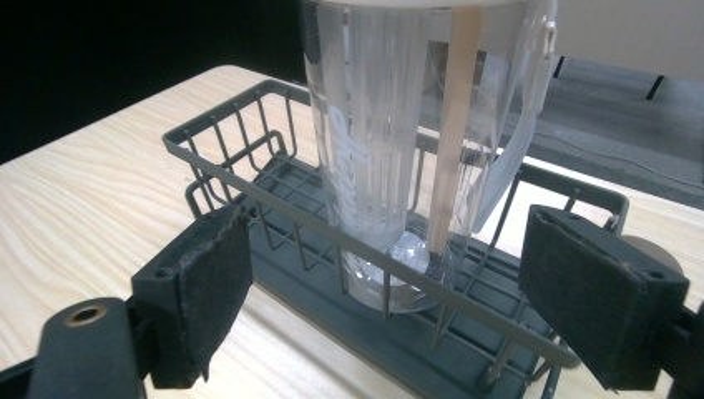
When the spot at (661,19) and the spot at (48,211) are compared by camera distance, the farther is the spot at (661,19).
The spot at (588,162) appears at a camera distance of 138.2 cm.
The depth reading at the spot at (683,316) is 6.4 cm.
